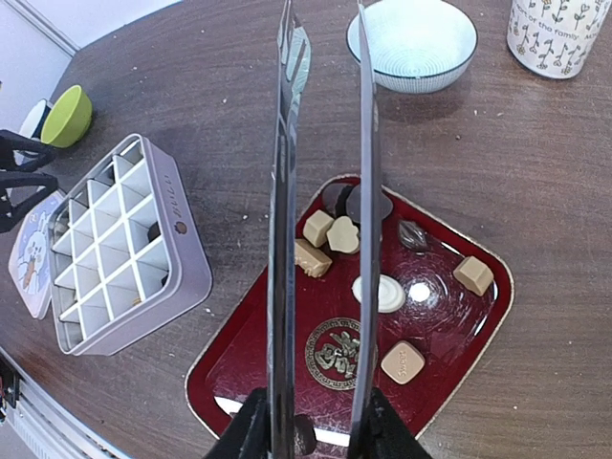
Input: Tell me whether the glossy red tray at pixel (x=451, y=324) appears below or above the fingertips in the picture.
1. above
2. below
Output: 1.
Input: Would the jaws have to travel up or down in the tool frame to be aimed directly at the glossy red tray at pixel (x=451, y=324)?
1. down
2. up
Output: 1.
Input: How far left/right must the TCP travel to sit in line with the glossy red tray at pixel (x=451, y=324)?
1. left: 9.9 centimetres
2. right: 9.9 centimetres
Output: 2.
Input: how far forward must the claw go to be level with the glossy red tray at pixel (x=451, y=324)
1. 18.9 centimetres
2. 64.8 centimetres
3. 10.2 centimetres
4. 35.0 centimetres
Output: 3.
